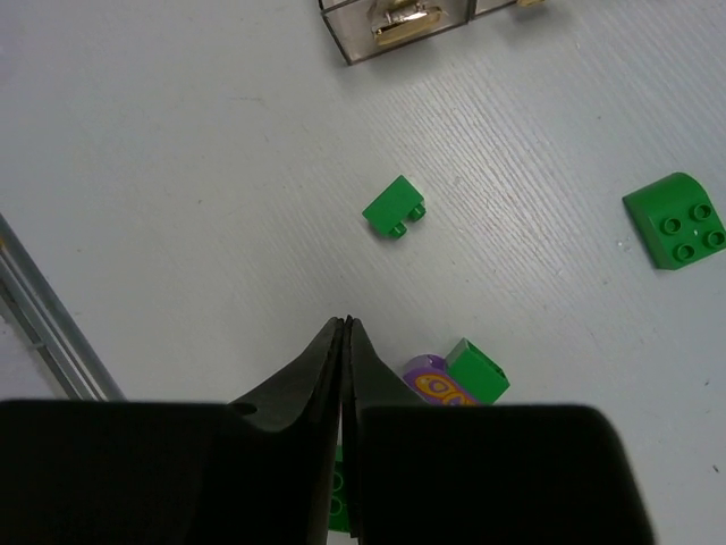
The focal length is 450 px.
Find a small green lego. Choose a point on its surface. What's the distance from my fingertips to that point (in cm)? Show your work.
Where the fingertips would meet: at (344, 328), depth ≈ 14.9 cm
Small green lego: at (394, 208), depth ≈ 25.2 cm
Ahead = object depth − fingertip depth = 25.2 − 14.9 = 10.3 cm
Right of the fingertips ≈ 2.4 cm
Down from the fingertips ≈ -5.7 cm
Total distance = √(ahead² + right² + down²) = √(10.3² + 2.4² + (-5.7)²) = 12.0 cm
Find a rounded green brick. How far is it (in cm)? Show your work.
Pixel: (678, 219)
Edges: (656, 181), (697, 261)
Apparent span = √((697 − 656)² + (261 − 181)²) = 90 px
Real span ≈ 5.0 cm
Depth = focal length × real span ÷ apparent span = 450 × 5.0 ÷ 90 = 25.0 cm
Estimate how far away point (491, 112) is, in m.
0.270
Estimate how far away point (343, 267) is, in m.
0.290
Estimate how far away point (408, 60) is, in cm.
27.6
